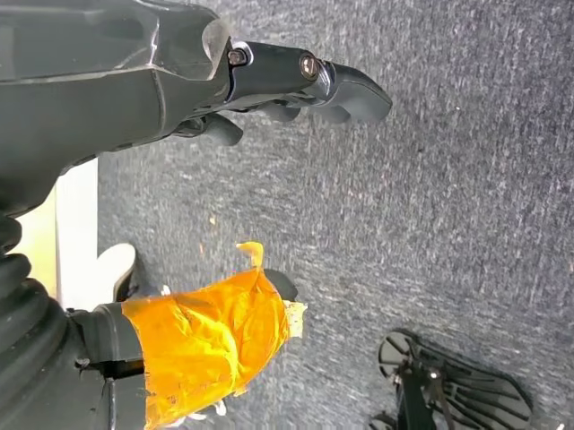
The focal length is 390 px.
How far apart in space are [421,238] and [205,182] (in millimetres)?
526

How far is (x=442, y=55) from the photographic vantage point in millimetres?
586

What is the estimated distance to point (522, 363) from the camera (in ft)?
1.861

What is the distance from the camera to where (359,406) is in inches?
29.57

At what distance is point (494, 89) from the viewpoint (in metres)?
0.549

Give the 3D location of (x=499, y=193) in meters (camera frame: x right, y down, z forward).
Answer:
(0.306, -0.032, 0.560)

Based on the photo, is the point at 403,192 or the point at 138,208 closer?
the point at 403,192

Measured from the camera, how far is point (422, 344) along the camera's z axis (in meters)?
0.654

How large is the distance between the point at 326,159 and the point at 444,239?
0.829ft

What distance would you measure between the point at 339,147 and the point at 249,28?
328 millimetres

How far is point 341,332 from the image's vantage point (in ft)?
2.473

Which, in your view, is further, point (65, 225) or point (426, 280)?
point (65, 225)

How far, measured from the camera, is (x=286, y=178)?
788 mm

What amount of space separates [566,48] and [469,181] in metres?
0.204

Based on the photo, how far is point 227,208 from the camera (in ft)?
2.961

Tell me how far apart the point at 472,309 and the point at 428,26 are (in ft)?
1.452

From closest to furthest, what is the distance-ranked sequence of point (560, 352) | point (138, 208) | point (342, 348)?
point (560, 352)
point (342, 348)
point (138, 208)

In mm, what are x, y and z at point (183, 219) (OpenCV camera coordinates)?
(-268, 13, 1007)

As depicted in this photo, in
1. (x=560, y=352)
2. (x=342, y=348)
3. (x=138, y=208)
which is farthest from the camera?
(x=138, y=208)

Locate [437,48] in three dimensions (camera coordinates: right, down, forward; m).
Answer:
(0.228, -0.253, 0.589)

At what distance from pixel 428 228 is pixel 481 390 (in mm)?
261

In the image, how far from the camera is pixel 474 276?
0.593m
